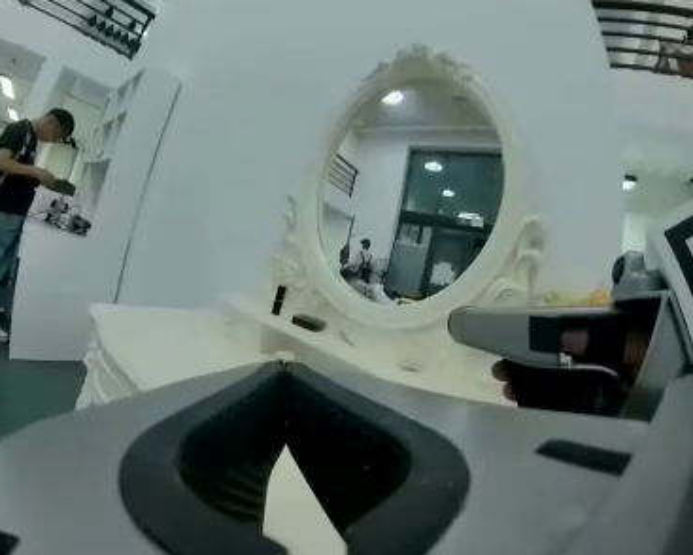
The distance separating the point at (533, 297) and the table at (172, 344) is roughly 26.5 inches.
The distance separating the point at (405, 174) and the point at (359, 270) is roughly 9.9 inches.
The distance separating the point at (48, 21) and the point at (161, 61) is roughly 60.5 inches.
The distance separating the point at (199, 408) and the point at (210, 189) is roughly 42.4 inches.
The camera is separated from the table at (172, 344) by 20.1 inches.
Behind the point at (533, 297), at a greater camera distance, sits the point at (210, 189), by 19.3 inches.
